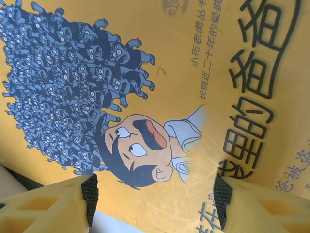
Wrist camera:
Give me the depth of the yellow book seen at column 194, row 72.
Estimated at 7.7 cm.
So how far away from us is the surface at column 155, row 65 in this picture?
Estimated at 8.1 cm.
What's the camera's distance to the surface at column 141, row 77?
It's roughly 8.5 cm from the lens.
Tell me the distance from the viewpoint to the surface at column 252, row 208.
It's about 6.1 cm away.
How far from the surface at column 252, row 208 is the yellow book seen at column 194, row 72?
The distance is about 5.3 cm.
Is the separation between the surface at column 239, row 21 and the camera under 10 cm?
yes
